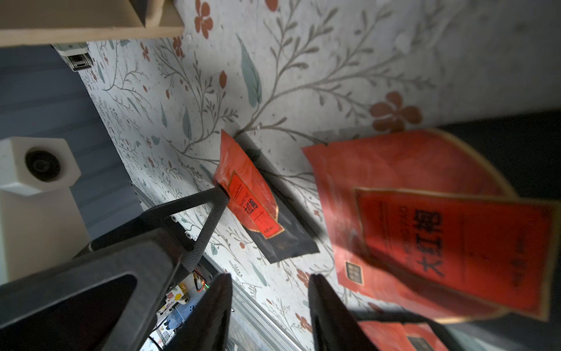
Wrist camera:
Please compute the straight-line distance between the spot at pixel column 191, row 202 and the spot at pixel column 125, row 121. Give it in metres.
0.223 metres
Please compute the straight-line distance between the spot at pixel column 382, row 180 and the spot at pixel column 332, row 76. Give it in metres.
0.041 metres
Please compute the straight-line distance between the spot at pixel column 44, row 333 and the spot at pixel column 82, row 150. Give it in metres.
0.525 metres
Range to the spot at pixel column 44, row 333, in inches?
3.0 inches
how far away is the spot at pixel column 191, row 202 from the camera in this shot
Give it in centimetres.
17.6 centimetres
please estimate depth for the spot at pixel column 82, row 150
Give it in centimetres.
45.6 centimetres
